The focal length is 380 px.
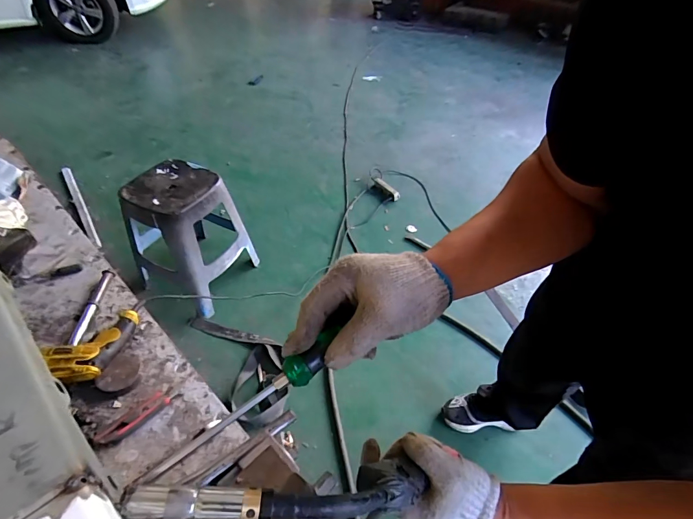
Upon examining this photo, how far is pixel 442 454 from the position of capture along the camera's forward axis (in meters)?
0.394

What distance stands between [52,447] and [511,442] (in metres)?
1.295

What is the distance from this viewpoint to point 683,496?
1.150 ft

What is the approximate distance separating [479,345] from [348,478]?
0.638 m

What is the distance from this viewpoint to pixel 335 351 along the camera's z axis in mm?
322

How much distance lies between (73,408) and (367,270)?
71.7 centimetres

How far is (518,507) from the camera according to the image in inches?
15.01

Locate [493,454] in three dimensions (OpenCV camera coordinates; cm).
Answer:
(46.7, 61.9, 120.5)

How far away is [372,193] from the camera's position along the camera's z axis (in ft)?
6.868

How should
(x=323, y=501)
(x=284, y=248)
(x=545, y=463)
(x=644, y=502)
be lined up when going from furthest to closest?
1. (x=284, y=248)
2. (x=545, y=463)
3. (x=644, y=502)
4. (x=323, y=501)

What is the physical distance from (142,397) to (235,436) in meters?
0.208

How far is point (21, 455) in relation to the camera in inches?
9.90

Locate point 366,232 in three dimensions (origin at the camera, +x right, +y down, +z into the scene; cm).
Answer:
(10.1, -13.3, 188.2)

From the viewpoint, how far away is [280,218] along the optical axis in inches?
77.05

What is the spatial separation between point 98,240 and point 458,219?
1.796 m

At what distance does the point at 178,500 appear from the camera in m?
0.279

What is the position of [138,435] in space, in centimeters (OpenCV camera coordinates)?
(-37.7, 32.0, 69.0)

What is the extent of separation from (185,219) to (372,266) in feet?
3.644

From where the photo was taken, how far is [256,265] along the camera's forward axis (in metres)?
1.685

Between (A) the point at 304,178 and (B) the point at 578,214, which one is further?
(A) the point at 304,178

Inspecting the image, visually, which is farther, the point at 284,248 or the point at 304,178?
the point at 304,178

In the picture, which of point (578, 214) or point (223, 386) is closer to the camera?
point (578, 214)

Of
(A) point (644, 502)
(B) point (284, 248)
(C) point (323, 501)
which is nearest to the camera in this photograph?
(C) point (323, 501)
